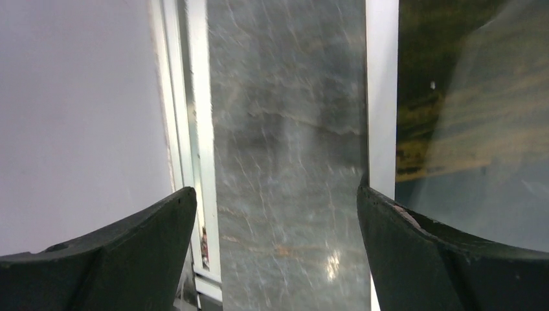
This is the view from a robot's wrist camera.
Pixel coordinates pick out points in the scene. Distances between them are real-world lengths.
Distance (the spot at (99, 69), the spot at (274, 224)) = 6.2 in
camera range to the spot at (140, 174) = 9.5 in
Euclidean distance the spot at (177, 200) to the spot at (256, 166) = 2.4 in
